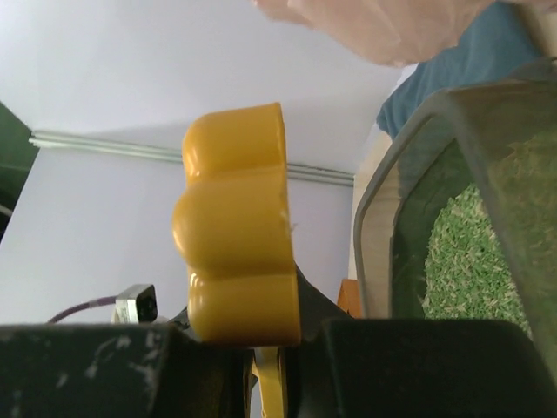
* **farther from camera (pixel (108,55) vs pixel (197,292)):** Pixel (108,55)
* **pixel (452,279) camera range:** 31 cm
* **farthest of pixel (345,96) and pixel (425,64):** Pixel (345,96)
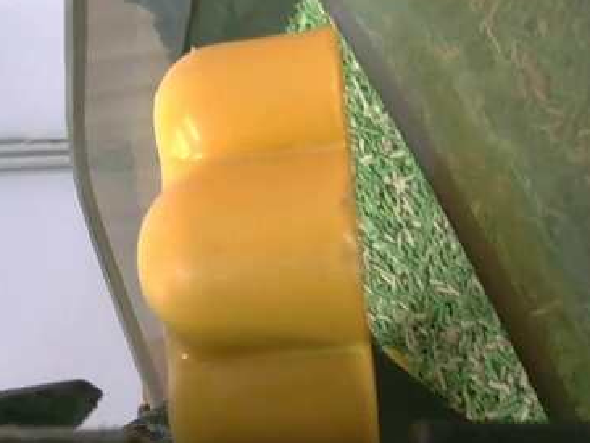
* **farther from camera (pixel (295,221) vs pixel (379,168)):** Pixel (379,168)
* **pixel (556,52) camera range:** 7 cm
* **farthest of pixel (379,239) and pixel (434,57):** Pixel (379,239)
